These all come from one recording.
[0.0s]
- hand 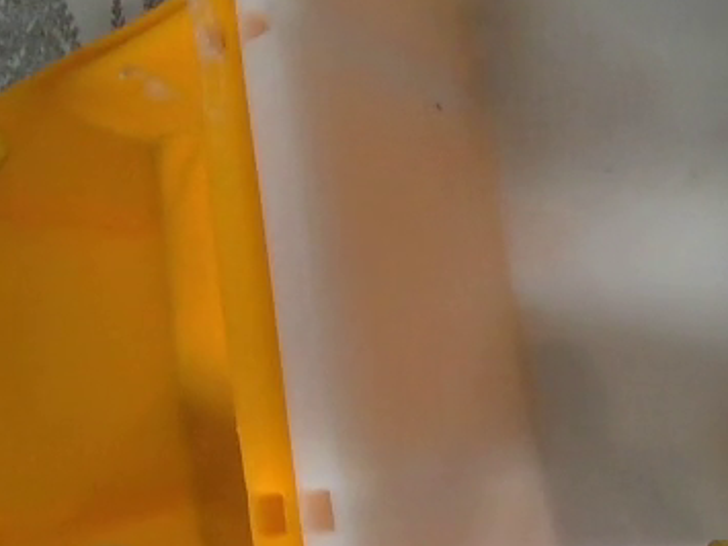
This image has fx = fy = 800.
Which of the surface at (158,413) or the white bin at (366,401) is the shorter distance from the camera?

Checking the surface at (158,413) against the white bin at (366,401), the one with less depth is the white bin at (366,401).

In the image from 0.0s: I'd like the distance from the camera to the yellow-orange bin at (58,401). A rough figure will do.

In camera coordinates, the yellow-orange bin at (58,401) has a depth of 23 cm.

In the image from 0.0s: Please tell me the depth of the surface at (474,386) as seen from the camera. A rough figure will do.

The camera depth at the surface at (474,386) is 18 cm.

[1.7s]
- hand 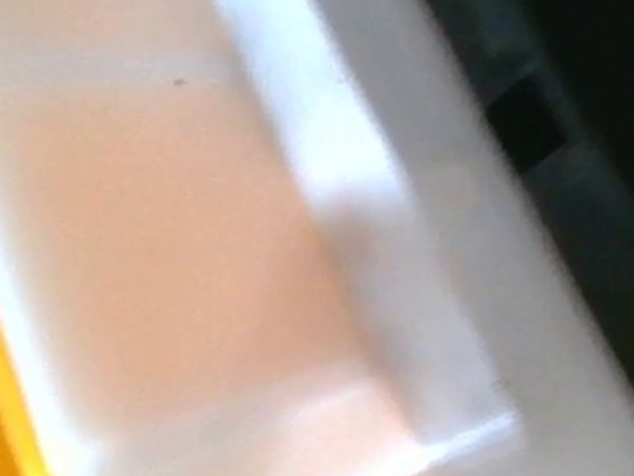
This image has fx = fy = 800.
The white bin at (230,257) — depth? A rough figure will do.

From where the picture was taken, the white bin at (230,257) is about 19 cm away.

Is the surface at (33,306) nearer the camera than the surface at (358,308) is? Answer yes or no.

yes

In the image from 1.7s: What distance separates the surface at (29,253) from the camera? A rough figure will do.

Measured from the camera, the surface at (29,253) is 16 cm away.

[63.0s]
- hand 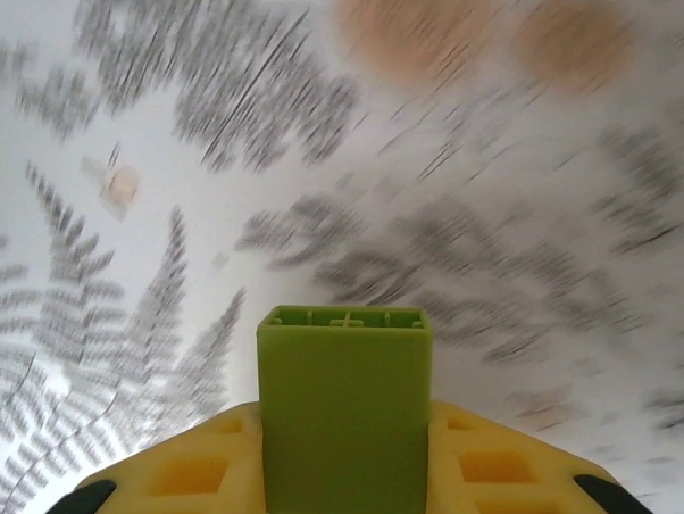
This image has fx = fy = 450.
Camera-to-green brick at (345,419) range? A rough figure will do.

The green brick at (345,419) sits 8 cm from the camera.

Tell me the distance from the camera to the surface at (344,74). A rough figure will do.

From where the picture was taken, the surface at (344,74) is about 12 cm away.

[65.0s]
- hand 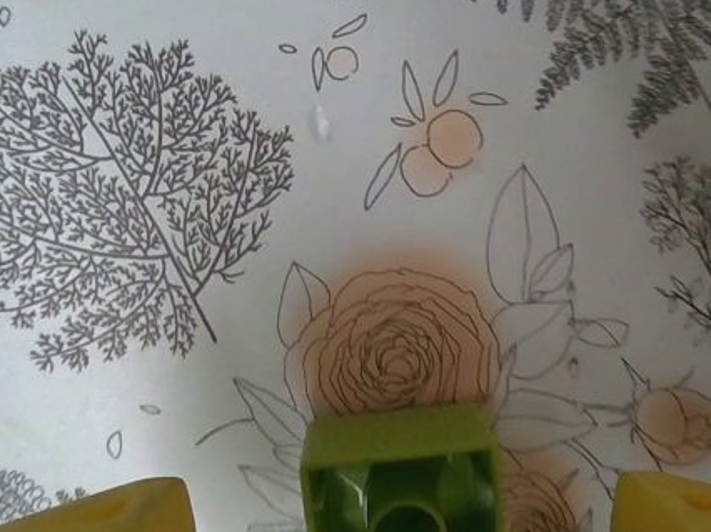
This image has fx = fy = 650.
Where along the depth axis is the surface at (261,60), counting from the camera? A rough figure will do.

Along the camera's viewing axis, the surface at (261,60) is 12 cm out.

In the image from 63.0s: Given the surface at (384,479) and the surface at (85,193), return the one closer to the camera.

Between the surface at (85,193) and the surface at (384,479), the nearer to the camera turns out to be the surface at (384,479).

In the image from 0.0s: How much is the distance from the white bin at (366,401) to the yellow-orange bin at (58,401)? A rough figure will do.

The Euclidean distance from the white bin at (366,401) to the yellow-orange bin at (58,401) measures 12 cm.

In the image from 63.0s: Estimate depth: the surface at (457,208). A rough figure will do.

The surface at (457,208) sits 12 cm from the camera.

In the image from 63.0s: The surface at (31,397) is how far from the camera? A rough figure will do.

The camera depth at the surface at (31,397) is 12 cm.

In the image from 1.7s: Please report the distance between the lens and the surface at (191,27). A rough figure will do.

The image puts the surface at (191,27) at a depth of 20 cm.

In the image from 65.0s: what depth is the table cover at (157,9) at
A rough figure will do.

The table cover at (157,9) has a depth from the camera of 12 cm.

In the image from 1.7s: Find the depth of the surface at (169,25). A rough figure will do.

The camera is separated from the surface at (169,25) by 20 cm.

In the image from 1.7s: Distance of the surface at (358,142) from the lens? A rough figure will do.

The surface at (358,142) sits 18 cm from the camera.

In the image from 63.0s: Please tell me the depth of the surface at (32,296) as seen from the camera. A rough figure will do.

The distance from the camera to the surface at (32,296) is 12 cm.

